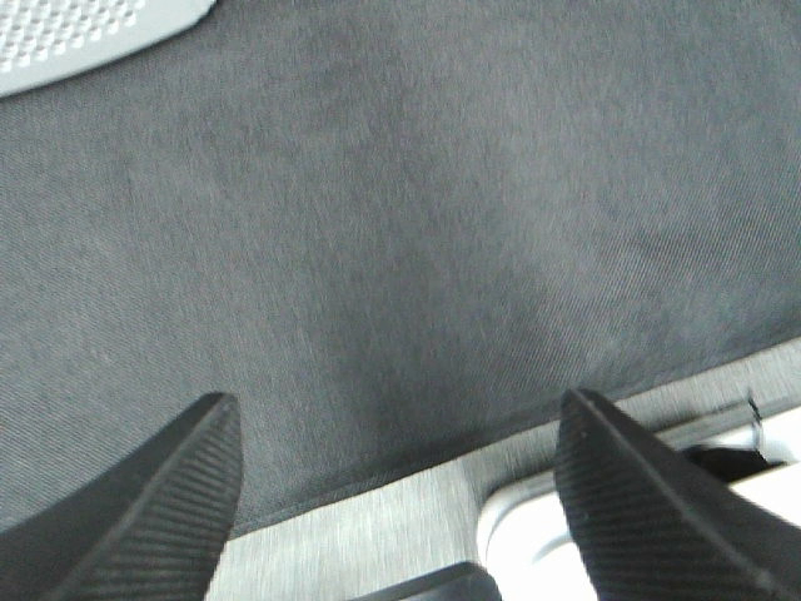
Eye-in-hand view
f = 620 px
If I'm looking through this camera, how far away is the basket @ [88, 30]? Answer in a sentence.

In this image, the depth of the basket @ [88, 30] is roughly 34.1 cm.

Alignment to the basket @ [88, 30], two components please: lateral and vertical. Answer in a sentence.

To face the basket @ [88, 30] head-on, the hand should translate 16.5 cm to the left and 7.5 cm up.

